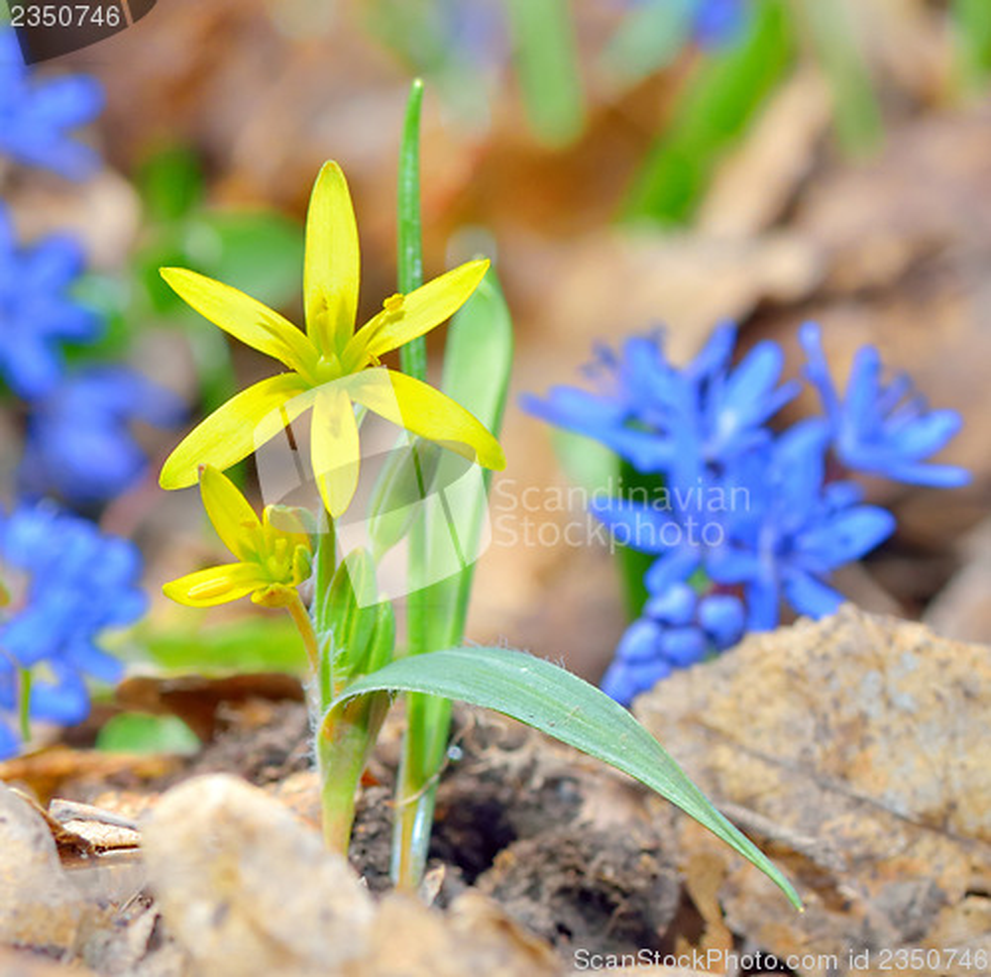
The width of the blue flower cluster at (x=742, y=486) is 0.034 m.
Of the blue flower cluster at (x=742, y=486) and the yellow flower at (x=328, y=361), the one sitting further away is the blue flower cluster.
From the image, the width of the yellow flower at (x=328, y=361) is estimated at 0.029 m.
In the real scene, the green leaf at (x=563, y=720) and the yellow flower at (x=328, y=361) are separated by 0.032 m, point to point.
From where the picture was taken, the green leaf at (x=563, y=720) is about 0.151 m away.
